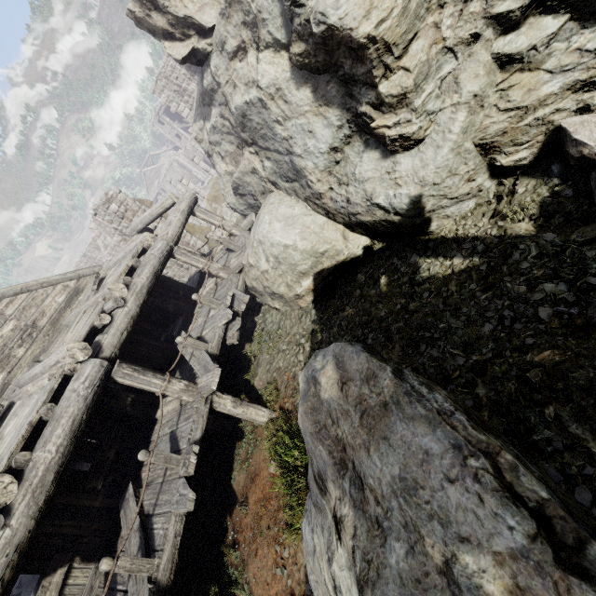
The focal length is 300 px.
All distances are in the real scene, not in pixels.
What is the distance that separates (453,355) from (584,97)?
13.2ft

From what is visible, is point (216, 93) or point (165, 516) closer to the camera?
point (165, 516)

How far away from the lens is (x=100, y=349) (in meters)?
6.19

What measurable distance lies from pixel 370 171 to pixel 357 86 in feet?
4.79

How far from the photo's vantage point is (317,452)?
2967 millimetres

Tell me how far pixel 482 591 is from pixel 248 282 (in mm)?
8880

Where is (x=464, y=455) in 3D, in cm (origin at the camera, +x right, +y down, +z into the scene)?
(100, 95, 179)

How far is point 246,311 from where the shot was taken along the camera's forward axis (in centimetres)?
1145

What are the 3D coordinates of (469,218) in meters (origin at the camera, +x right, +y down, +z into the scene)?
(3.23, -1.50, 5.60)

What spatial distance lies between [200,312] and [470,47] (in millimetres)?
9132

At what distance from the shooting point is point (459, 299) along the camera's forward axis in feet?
16.7

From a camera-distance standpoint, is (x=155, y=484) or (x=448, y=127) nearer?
(x=448, y=127)

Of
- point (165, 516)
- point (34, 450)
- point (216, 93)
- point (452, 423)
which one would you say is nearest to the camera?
point (452, 423)

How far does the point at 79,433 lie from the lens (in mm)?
5195

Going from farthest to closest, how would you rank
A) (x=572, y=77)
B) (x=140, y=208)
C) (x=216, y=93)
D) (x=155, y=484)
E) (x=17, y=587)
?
(x=140, y=208)
(x=17, y=587)
(x=216, y=93)
(x=155, y=484)
(x=572, y=77)

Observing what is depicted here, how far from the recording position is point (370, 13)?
406 centimetres

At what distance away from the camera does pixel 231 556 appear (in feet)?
22.6

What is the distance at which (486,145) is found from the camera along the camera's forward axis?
191 inches

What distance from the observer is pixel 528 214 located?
4766mm

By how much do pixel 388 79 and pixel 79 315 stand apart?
8276 millimetres

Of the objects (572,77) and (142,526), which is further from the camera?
(142,526)

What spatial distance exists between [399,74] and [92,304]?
7981 mm

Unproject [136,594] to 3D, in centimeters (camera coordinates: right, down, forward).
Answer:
(-251, 461, 464)
